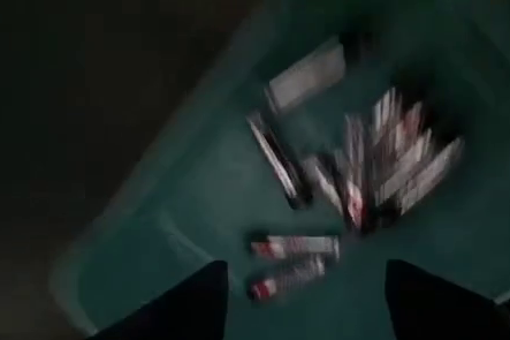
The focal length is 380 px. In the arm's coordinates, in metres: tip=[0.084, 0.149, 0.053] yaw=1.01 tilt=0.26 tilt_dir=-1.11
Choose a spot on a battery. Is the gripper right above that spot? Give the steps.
Battery: pixel (301, 272)
Going straight down, the gripper lands at: (317, 178)
Offset right in the image ≈ -0.004 m
Offset up in the image ≈ -0.047 m
Image right, in the arm's axes = (cos(yaw), sin(yaw)) = (cos(1.01), sin(1.01)) = (0.532, 0.847)
Image up, in the arm's axes = (-sin(yaw), cos(yaw)) = (-0.847, 0.532)
Move = offset right × image right + offset up × image up = -0.004 × (0.532, 0.847) + (-0.047) × (-0.847, 0.532) = (0.038, -0.028) m
Goal = tip + move = (0.084, 0.149) + (0.038, -0.028) = (0.122, 0.121) m
Length of the move = √(0.038² + (-0.028)²) = 0.047 m
Lined up (within 0.02 m)? 0.047 ≥ 0.02, so no
